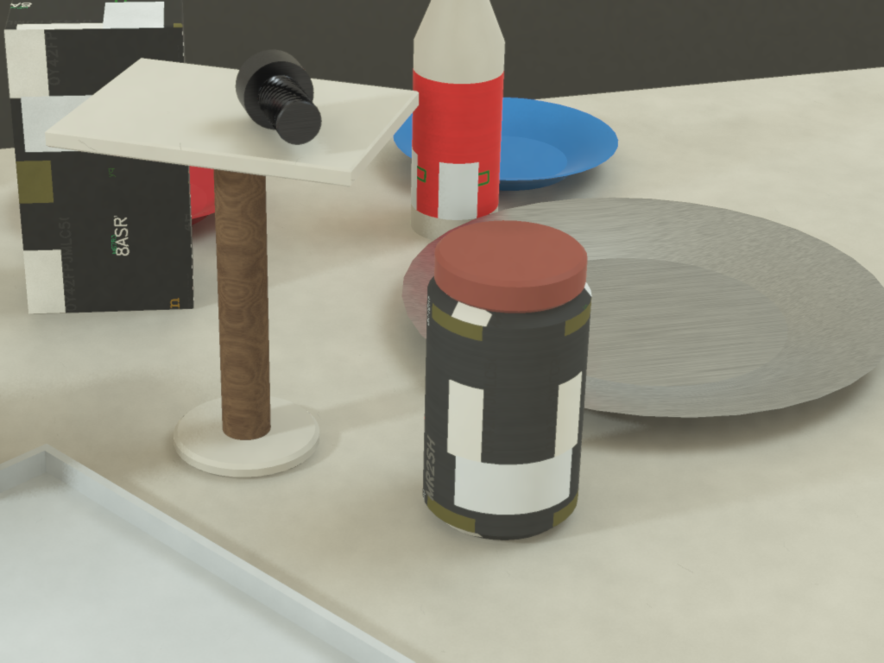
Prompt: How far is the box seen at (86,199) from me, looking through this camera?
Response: Approximately 99.8 centimetres.

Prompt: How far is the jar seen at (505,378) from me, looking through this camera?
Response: Approximately 79.5 centimetres.

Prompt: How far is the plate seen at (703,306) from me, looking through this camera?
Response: Approximately 104.5 centimetres.

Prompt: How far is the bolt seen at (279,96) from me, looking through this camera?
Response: Approximately 78.2 centimetres.

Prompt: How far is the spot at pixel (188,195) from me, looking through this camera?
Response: Approximately 100.4 centimetres.

